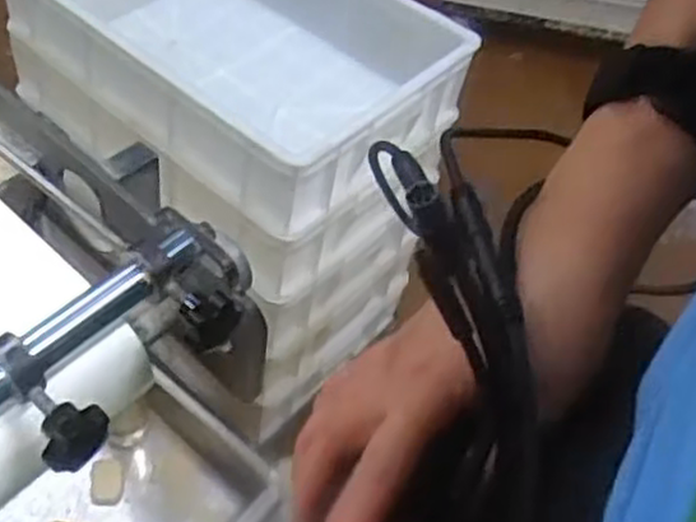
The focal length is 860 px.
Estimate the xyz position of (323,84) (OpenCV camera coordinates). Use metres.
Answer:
(-0.039, -0.275, 1.315)

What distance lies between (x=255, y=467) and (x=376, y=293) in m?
0.333

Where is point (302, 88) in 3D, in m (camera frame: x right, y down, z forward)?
(-0.070, -0.267, 1.304)

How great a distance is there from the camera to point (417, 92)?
1.247 meters

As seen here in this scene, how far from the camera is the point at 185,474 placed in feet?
4.719

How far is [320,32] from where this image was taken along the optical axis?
136.8 cm

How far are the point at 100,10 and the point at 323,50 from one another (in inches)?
15.54

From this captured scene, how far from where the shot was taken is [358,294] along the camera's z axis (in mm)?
1403

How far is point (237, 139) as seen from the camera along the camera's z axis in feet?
3.847

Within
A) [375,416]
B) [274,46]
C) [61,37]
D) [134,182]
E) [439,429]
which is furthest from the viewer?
[274,46]

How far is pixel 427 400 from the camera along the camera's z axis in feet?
1.020

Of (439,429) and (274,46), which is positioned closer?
(439,429)

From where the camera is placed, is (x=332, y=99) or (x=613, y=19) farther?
(x=613, y=19)

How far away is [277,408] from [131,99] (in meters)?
0.563

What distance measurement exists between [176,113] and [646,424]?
38.65 inches

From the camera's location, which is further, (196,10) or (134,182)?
(196,10)

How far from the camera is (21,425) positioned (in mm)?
481

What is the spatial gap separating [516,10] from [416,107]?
138.7 cm

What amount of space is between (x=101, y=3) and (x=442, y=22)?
581mm

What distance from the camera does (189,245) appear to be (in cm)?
50.9

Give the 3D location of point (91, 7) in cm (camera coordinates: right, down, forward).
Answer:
(-43.7, -43.3, 139.1)

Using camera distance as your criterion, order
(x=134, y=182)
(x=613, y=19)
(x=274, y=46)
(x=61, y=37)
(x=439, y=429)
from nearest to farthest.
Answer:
(x=439, y=429) < (x=134, y=182) < (x=61, y=37) < (x=274, y=46) < (x=613, y=19)

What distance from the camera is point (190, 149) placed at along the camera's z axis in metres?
1.225
